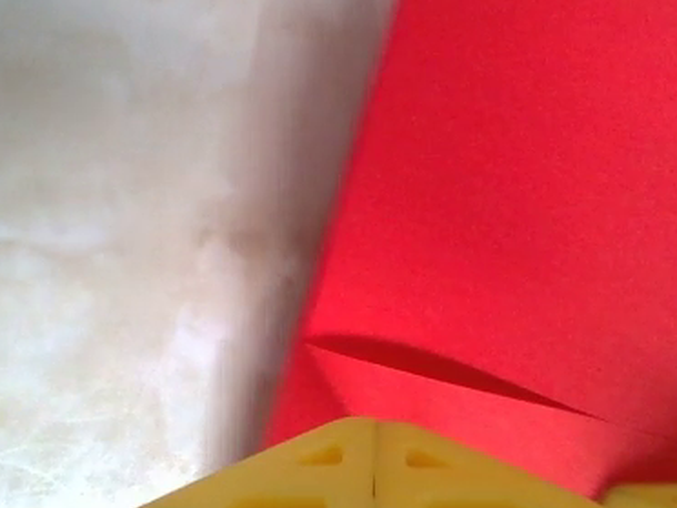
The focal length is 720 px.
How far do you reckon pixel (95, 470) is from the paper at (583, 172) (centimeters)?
Roughly 12.1 centimeters.
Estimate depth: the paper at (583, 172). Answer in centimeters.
I'd say 14.3 centimeters.
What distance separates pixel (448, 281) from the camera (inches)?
Its depth is about 5.8 inches.
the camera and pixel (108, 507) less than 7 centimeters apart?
no
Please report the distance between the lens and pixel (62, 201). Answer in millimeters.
Around 145 millimeters.
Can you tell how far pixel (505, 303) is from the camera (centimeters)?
About 14.7 centimeters.
